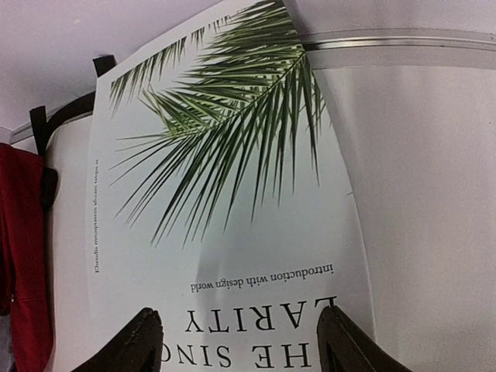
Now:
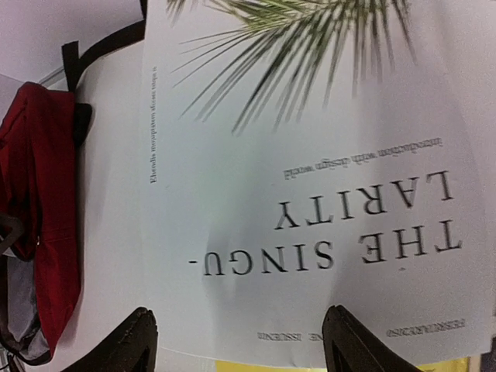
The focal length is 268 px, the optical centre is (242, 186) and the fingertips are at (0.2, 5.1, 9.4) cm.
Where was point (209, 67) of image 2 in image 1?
[137, 170]
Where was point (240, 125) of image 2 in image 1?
[157, 237]
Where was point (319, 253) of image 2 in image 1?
[220, 354]
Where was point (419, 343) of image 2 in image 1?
out of view
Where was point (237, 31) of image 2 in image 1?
[160, 135]
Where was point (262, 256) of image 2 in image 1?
[177, 350]
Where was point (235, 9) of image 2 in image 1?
[161, 109]
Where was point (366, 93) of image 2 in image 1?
[264, 217]
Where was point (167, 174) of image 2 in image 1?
[107, 268]
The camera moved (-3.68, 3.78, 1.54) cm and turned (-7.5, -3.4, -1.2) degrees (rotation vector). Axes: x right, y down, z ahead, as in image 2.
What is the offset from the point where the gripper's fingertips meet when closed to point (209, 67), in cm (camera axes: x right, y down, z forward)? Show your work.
Same point in image 1: (137, 170)
Lens distortion: too large to triangulate
Depth by eye ≈ 14.3 cm
Right of the camera ≈ -1.9 cm
Down from the camera ≈ -6.9 cm
Offset = (right, down, depth) - fingertips = (-1.9, -6.9, 14.3) - (0.2, 5.1, 9.4) = (-2.1, -12.0, 4.9) cm
If I closed now, would that point be between the fingertips? no
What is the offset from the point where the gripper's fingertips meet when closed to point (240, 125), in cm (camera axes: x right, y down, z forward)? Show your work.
Same point in image 1: (157, 237)
Lens distortion: small
With the camera's turn undone = (157, 237) rotated by (7.5, 3.4, 1.2) degrees = (175, 199)
Disparity in y = 199 - 125 = 74 px
Pixels from centre = 199 - 186 = 13 px
Depth = (focal length · move down - pixels from centre · move ahead) / disparity = (268 · 3.78 - 13 · 1.54) / 74 = (1013.04 - 20.02) / 74 = 993.02 / 74 = 13.4 cm
Right of the camera = (x - centre x) · depth / focal length = (240 - 242) · 13.4 / 268 = -0.1 cm
Down from the camera = (y - centre y) · depth / focal length = (125 - 186) · 13.4 / 268 = -3.0 cm
Offset = (right, down, depth) - fingertips = (-0.1, -3.0, 13.4) - (0.2, 5.1, 9.4) = (-0.3, -8.1, 4.0) cm
If I closed now, would that point be between the fingertips? no
